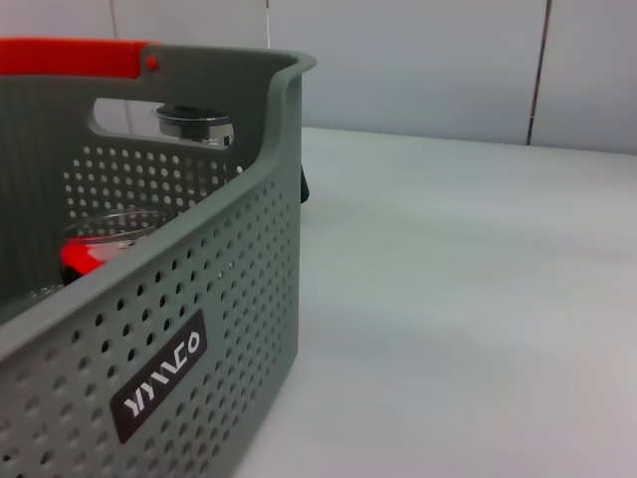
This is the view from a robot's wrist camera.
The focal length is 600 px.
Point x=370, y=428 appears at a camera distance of 341 millimetres.
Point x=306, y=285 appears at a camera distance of 482 millimetres.
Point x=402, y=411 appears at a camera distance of 353 millimetres.
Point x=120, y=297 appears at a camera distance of 200 millimetres.
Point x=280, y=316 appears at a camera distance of 342 millimetres.
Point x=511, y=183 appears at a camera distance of 673 millimetres.
